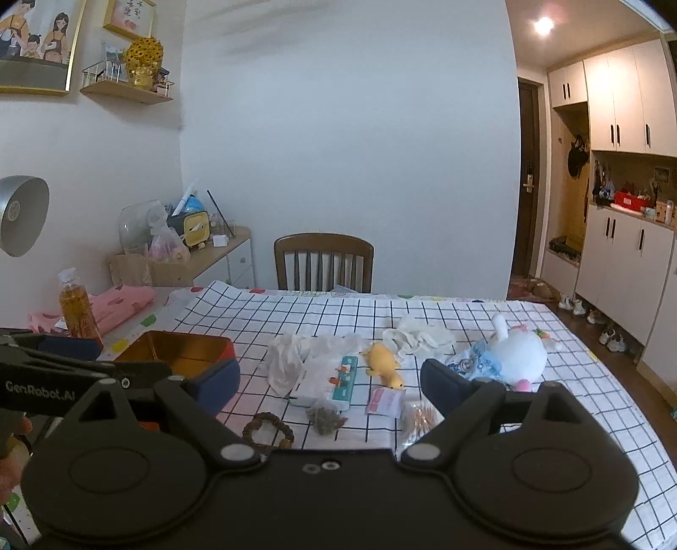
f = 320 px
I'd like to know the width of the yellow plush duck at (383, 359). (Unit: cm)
5.2 cm
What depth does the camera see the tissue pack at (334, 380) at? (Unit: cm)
45.0 cm
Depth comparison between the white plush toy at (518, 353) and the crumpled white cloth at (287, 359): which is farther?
The crumpled white cloth
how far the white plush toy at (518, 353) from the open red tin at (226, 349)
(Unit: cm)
44.8 cm
